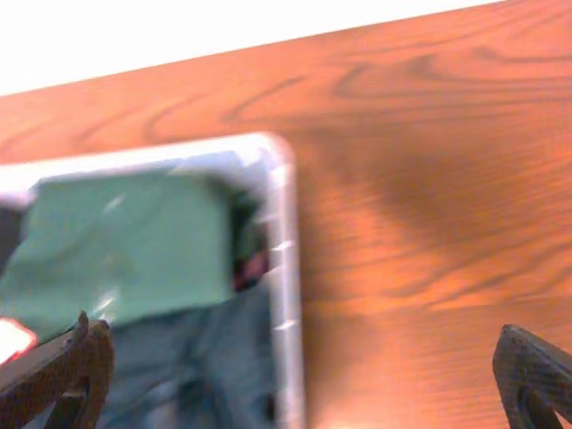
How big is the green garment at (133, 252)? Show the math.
Real span ~ 16.8 cm
Opposite edges: (8, 264), (235, 243)
Span in the image = sqrt((235 - 8)**2 + (264 - 243)**2) = 228 px
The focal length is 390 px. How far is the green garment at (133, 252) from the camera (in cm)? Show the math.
Distance from the camera = focal length * real span / span in the image = 390 * 16.8 / 228 = 28.7 cm
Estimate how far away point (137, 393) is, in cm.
24.9
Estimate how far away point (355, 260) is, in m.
0.382
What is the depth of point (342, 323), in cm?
36.3
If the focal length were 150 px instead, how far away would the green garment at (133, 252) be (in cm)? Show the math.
Distance from the camera = focal length * real span / span in the image = 150 * 16.8 / 228 = 11.1 cm
